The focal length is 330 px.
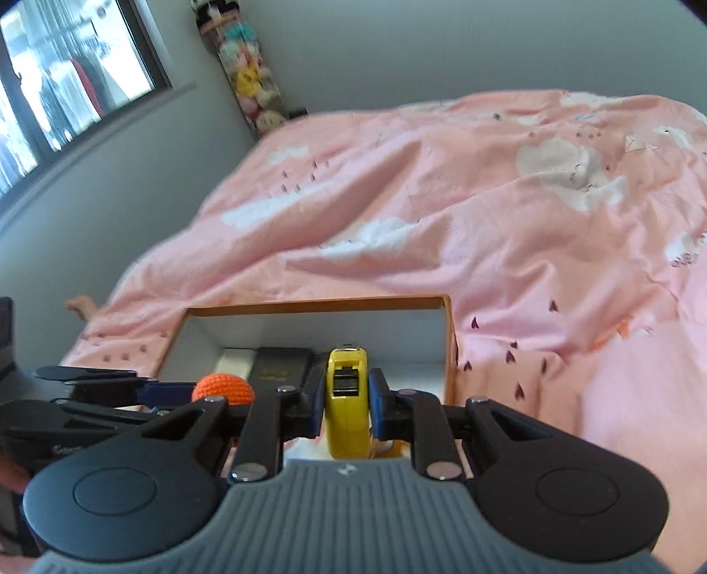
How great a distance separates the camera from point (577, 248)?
31.6 centimetres

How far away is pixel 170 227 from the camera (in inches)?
50.49

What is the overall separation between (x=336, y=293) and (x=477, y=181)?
0.237 meters

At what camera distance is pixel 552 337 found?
0.884 feet

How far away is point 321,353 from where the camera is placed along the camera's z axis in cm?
33.9

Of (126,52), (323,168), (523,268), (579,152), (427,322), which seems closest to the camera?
(427,322)

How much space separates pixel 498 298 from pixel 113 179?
4.521 feet

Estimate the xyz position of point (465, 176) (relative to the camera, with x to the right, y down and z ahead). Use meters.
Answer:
(0.157, -0.147, 0.391)

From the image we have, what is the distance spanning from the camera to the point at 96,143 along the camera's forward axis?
0.928 metres

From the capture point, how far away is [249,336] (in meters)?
0.345

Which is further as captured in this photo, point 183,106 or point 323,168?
point 183,106

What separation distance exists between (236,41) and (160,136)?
0.597m

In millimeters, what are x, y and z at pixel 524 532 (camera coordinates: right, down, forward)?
(28, 39, 35)

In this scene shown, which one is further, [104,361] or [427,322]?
[104,361]

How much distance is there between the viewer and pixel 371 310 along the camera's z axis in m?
0.266

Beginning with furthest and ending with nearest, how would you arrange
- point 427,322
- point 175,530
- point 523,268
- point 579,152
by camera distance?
point 579,152 > point 523,268 > point 427,322 > point 175,530

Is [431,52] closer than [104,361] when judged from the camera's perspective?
No

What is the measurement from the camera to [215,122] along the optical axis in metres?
1.416

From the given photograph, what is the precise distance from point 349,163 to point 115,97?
152.3cm

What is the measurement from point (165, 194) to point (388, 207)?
121.8cm

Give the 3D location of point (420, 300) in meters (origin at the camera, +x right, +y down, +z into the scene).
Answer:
(0.057, 0.010, 0.245)

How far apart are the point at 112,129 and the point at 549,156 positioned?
148.2cm

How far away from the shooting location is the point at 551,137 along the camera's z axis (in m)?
0.391
